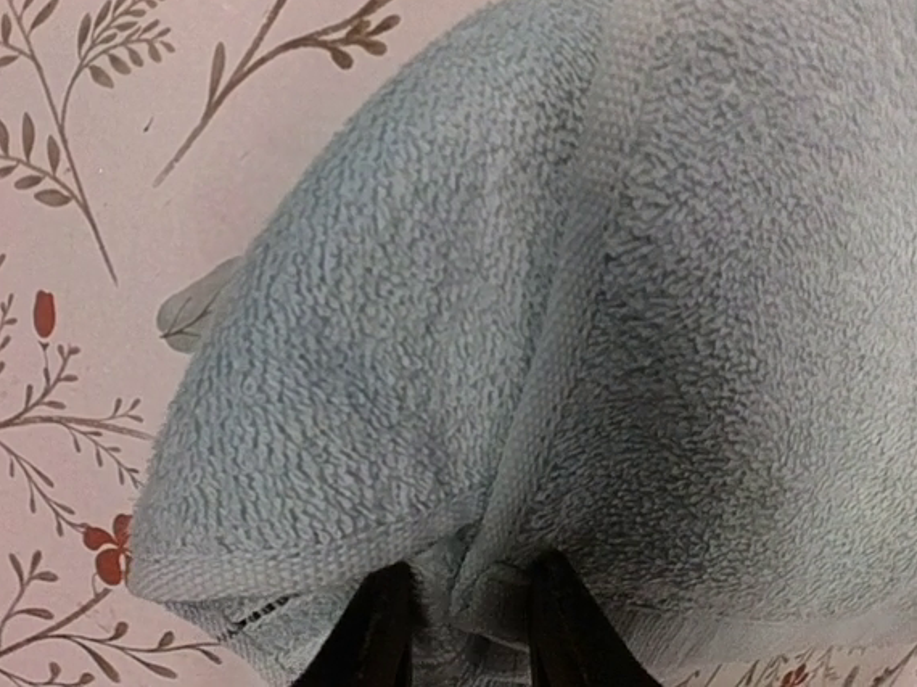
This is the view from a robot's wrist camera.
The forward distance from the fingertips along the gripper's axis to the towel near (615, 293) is 2.1 centimetres.
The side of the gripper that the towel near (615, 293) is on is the right.
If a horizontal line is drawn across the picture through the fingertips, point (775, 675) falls below it.
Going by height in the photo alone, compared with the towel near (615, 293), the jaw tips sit lower.
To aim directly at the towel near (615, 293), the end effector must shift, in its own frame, up.
